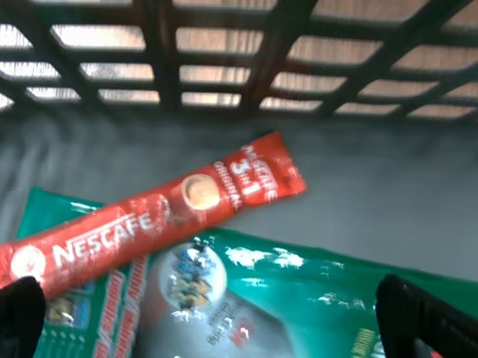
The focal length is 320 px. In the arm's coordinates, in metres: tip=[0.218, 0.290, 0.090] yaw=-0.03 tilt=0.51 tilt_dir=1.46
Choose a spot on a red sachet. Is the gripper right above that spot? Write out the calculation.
Red sachet: pixel (66, 255)
Where the gripper would land: (203, 253)
Error right in the picture: about -0.064 m
Error up in the picture: about 0.001 m
Picture right, in the arm's axes = (cos(yaw), sin(yaw)) = (cos(-0.03), sin(-0.03)) = (1.000, -0.030)
Picture up, in the arm's axes = (-sin(yaw), cos(yaw)) = (0.030, 1.000)
Move = error right * picture right + error up * picture up = -0.064 * (1.000, -0.030) + 0.001 * (0.030, 1.000) = (-0.064, 0.003) m
New position = tip + move = (0.218, 0.290) + (-0.064, 0.003) = (0.154, 0.293) m
Distance to move = sqrt((-0.064)^2 + 0.003^2) = 0.064 m
Lined up (within 0.02 m)? 0.064 >= 0.02, so no
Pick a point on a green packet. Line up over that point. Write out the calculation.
Green packet: pixel (276, 297)
Where the gripper would land: (203, 253)
Error right in the picture: about 0.037 m
Error up in the picture: about -0.022 m
Picture right, in the arm's axes = (cos(yaw), sin(yaw)) = (cos(-0.03), sin(-0.03)) = (1.000, -0.030)
Picture up, in the arm's axes = (-sin(yaw), cos(yaw)) = (0.030, 1.000)
Move = error right * picture right + error up * picture up = 0.037 * (1.000, -0.030) + (-0.022) * (0.030, 1.000) = (0.036, -0.023) m
New position = tip + move = (0.218, 0.290) + (0.036, -0.023) = (0.254, 0.267) m
Distance to move = sqrt(0.036^2 + (-0.023)^2) = 0.043 m
Lined up to begin with (within 0.02 m)? 0.043 >= 0.02, so no
